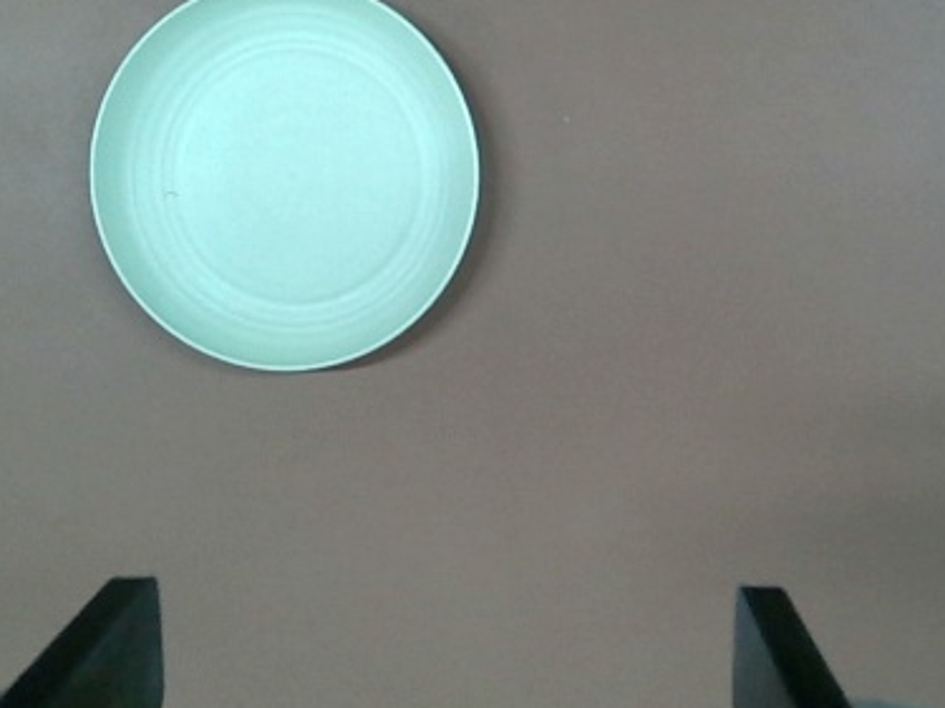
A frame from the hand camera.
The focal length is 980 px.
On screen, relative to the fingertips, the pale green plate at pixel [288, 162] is higher.
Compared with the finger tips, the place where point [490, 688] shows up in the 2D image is lower.
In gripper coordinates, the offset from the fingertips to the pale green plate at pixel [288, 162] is 5 inches left, 2 inches up and 17 inches forward.
